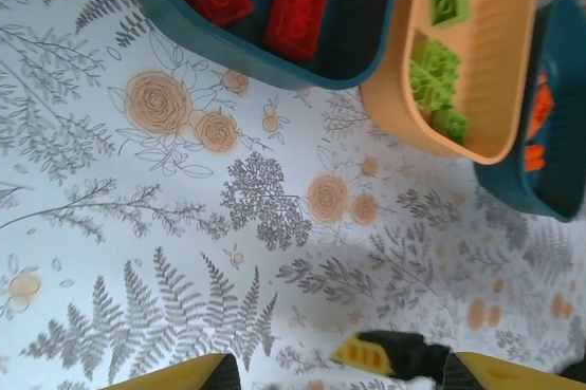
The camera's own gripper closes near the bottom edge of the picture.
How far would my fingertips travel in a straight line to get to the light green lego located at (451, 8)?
Approximately 394 millimetres.
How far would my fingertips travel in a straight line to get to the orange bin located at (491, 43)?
Approximately 430 millimetres.
